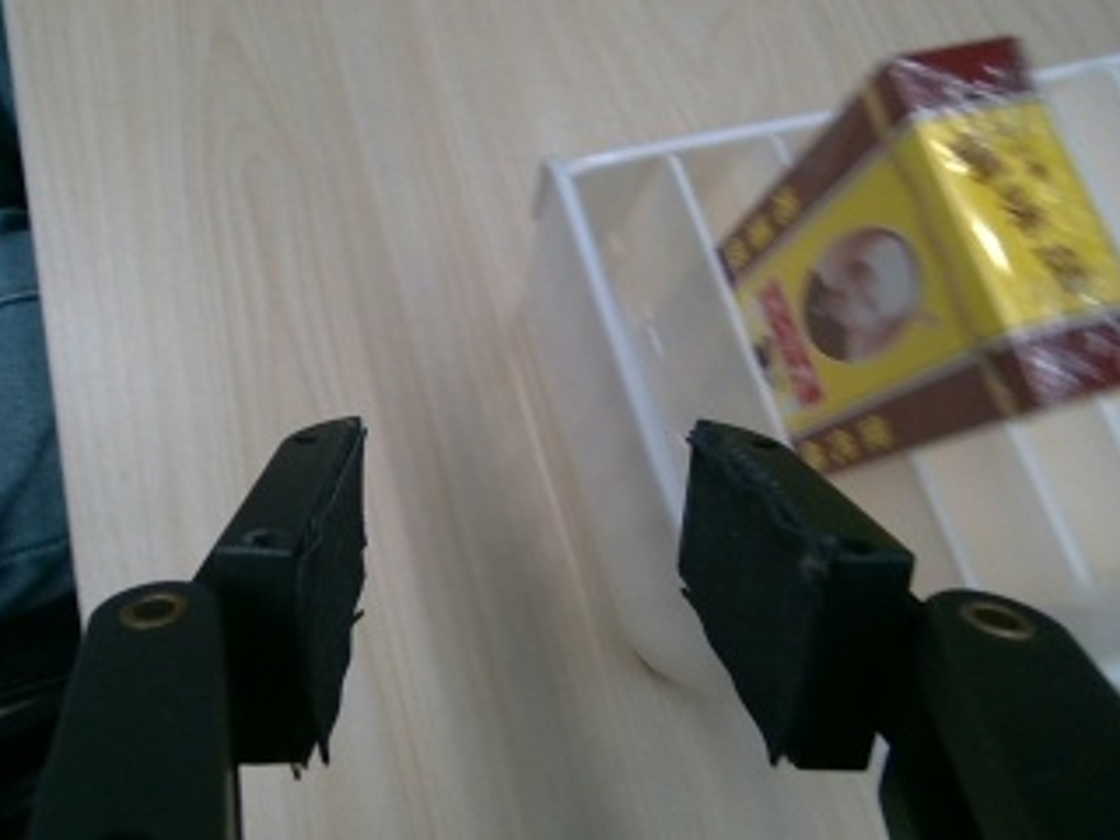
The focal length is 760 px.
Q: Jaw opening for the box at (943, 309) in millimetres?
A: 70 mm
